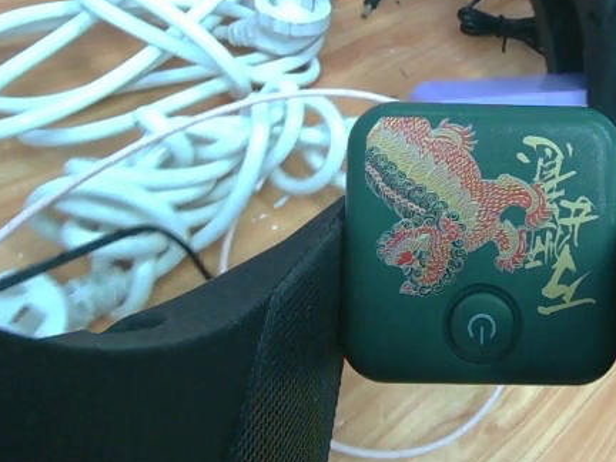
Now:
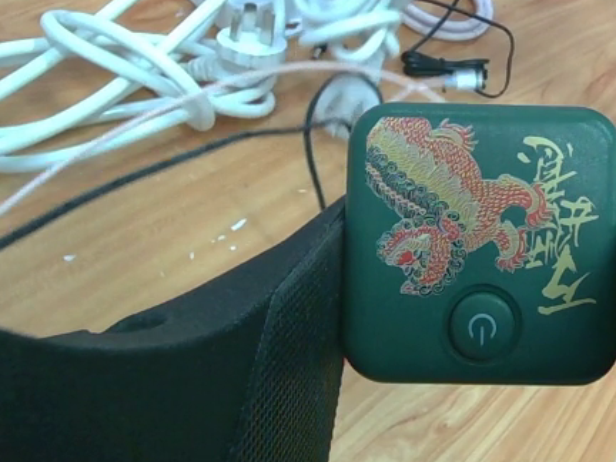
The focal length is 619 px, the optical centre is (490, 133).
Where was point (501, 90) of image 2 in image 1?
hidden
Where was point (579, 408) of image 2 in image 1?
out of view
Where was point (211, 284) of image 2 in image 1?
on the gripper
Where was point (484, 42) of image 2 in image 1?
out of view
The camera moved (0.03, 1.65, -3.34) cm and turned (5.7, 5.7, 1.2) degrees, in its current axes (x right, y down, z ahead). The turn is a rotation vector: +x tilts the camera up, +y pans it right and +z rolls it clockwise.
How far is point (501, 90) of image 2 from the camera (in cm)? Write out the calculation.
In image 1: hidden, so can't triangulate
Depth ≈ 45.2 cm
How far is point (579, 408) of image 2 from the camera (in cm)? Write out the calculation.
In image 1: out of view, so can't triangulate
Depth ≈ 31.3 cm
